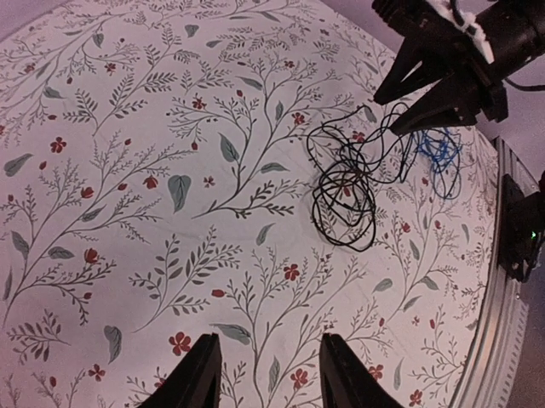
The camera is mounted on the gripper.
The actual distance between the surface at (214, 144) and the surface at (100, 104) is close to 12.2 cm.
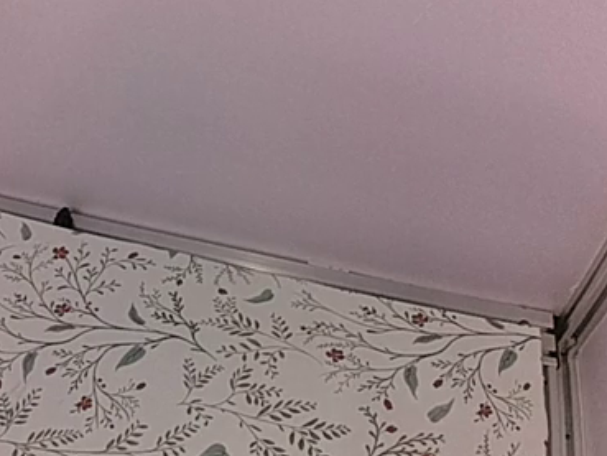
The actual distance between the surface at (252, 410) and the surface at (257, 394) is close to 1.6 cm.
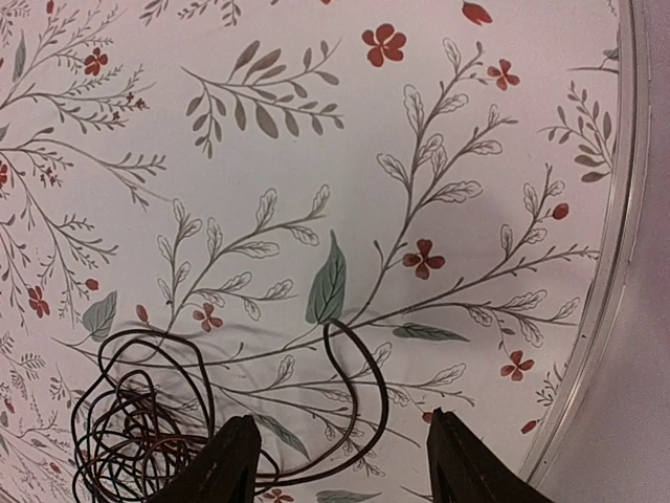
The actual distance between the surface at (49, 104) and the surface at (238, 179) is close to 11.6 cm.
